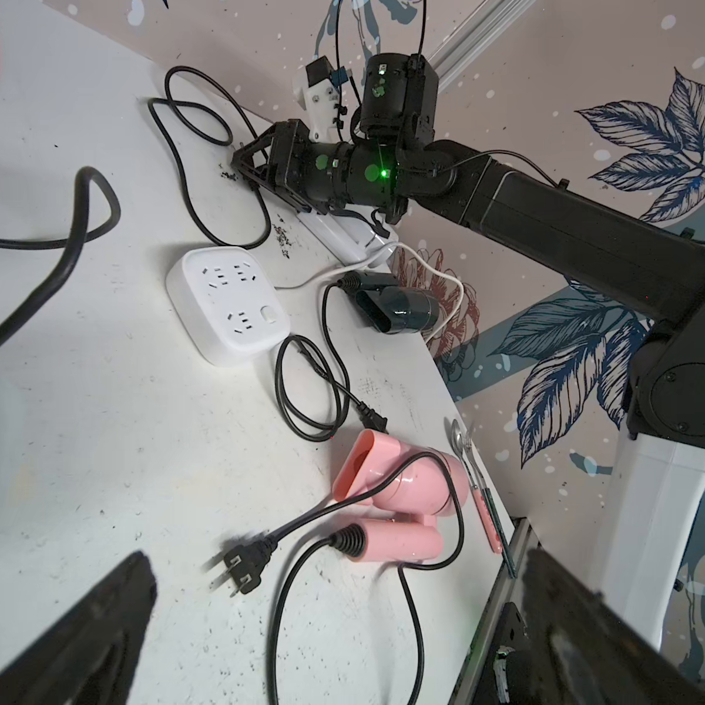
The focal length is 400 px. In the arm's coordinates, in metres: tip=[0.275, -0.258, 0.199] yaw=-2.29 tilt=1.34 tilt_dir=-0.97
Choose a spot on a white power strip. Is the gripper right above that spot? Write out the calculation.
White power strip: at (228, 302)
Going straight down, the gripper lands at: (55, 657)
Error right in the image ≈ 0.021 m
Error up in the image ≈ 0.228 m
Image right, in the arm's axes = (cos(yaw), sin(yaw)) = (cos(-2.29), sin(-2.29)) = (-0.659, -0.752)
Image up, in the arm's axes = (-sin(yaw), cos(yaw)) = (0.752, -0.659)
Move = error right · image right + error up · image up = 0.021 · (-0.659, -0.752) + 0.228 · (0.752, -0.659) = (0.158, -0.166) m
Goal = tip + move = (0.275, -0.258) + (0.158, -0.166) = (0.433, -0.424) m
Distance to move = √(0.158² + (-0.166)²) = 0.229 m
Lined up (within 0.02 m)? 0.229 ≥ 0.02, so no
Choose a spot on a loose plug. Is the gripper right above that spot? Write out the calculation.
Loose plug: at (241, 567)
Going straight down, the gripper lands at: (55, 657)
Error right in the image ≈ 0.087 m
Error up in the image ≈ 0.052 m
Image right, in the arm's axes = (cos(yaw), sin(yaw)) = (cos(-2.29), sin(-2.29)) = (-0.659, -0.752)
Image up, in the arm's axes = (-sin(yaw), cos(yaw)) = (0.752, -0.659)
Move = error right · image right + error up · image up = 0.087 · (-0.659, -0.752) + 0.052 · (0.752, -0.659) = (-0.018, -0.100) m
Goal = tip + move = (0.275, -0.258) + (-0.018, -0.100) = (0.257, -0.358) m
Distance to move = √((-0.018)² + (-0.100)²) = 0.102 m
Lined up (within 0.02 m)? 0.102 ≥ 0.02, so no
